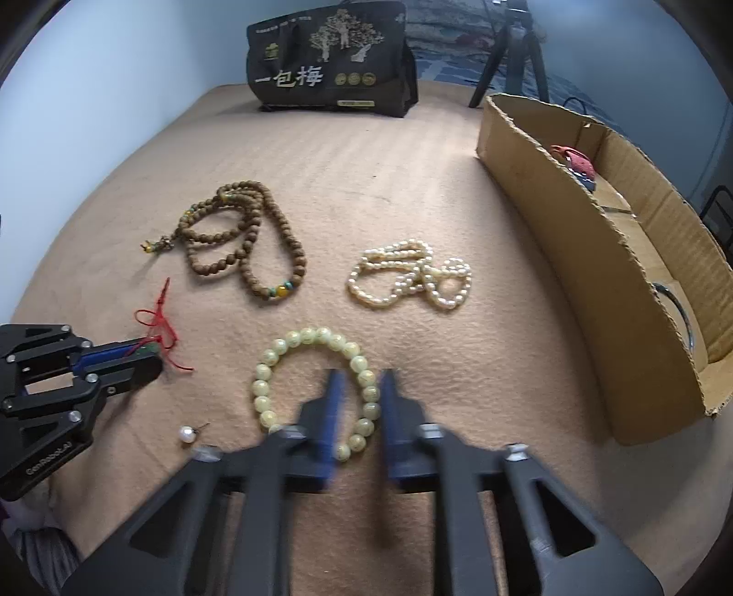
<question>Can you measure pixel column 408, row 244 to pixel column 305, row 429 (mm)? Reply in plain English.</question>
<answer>A straight line from pixel column 408, row 244 to pixel column 305, row 429 would be 114 mm long.</answer>
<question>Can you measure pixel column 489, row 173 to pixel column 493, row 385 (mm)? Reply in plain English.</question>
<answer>A straight line from pixel column 489, row 173 to pixel column 493, row 385 would be 176 mm long.</answer>
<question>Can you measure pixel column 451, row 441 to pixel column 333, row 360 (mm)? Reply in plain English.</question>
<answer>A straight line from pixel column 451, row 441 to pixel column 333, row 360 would be 68 mm long.</answer>
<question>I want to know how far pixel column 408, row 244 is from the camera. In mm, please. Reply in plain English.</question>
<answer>Looking through the camera, pixel column 408, row 244 is about 156 mm away.</answer>
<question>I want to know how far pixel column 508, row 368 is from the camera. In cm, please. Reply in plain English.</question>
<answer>Measured from the camera, pixel column 508, row 368 is 11.8 cm away.</answer>
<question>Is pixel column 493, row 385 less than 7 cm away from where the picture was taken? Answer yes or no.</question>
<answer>No</answer>
